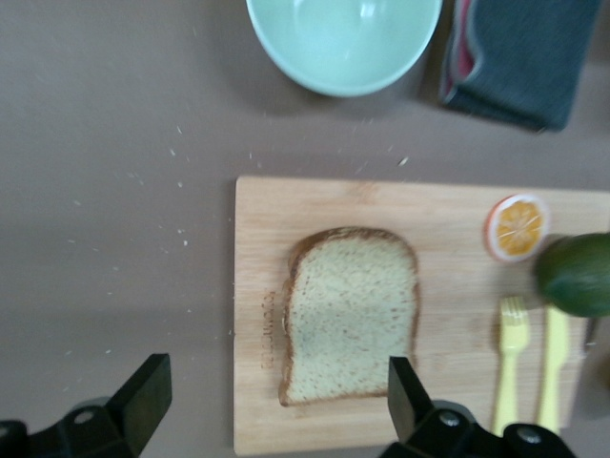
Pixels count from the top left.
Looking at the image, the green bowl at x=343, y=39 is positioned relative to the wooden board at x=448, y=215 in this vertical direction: up.
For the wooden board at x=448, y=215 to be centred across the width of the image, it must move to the left.
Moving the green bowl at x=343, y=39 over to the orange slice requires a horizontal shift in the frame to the right.
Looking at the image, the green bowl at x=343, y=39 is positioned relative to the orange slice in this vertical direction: up.
